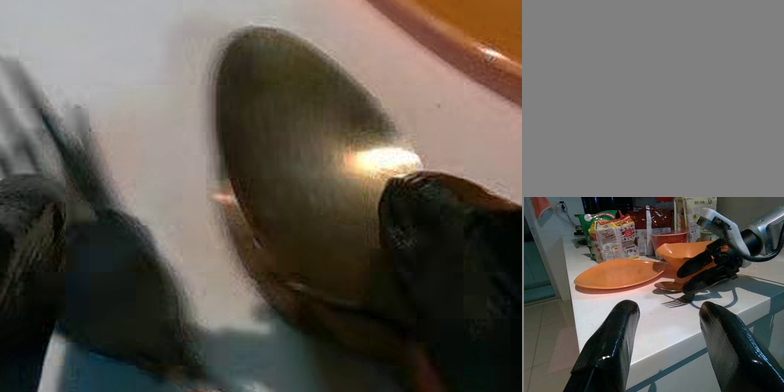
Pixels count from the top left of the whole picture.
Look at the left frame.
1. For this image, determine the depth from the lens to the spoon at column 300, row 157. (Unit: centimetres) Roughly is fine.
12 centimetres from the camera.
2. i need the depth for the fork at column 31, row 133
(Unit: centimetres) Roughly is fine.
Roughly 13 centimetres from the viewpoint.
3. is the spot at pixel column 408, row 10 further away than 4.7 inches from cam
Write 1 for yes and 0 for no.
1
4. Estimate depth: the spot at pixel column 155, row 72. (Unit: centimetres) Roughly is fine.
Around 15 centimetres.
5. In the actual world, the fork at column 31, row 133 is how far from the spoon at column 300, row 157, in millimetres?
My estimate is 63 millimetres.
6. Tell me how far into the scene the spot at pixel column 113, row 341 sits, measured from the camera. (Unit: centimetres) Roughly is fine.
Somewhere near 11 centimetres.
